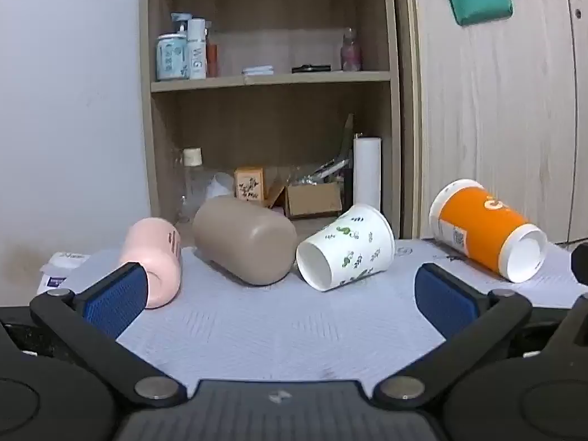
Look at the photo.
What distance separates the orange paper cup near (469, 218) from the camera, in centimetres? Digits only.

41.3

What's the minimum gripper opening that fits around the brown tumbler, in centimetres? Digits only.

7.1

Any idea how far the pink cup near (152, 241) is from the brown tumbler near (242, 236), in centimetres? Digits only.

8.4

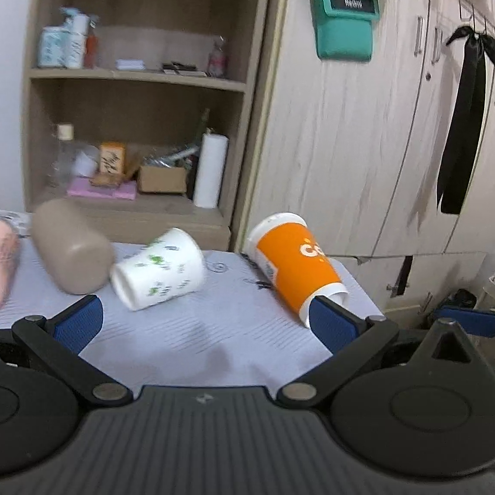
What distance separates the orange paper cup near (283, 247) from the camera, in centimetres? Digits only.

36.4

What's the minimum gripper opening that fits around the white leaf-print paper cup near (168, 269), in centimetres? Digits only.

5.9

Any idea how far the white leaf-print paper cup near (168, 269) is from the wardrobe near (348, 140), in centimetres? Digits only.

52.7

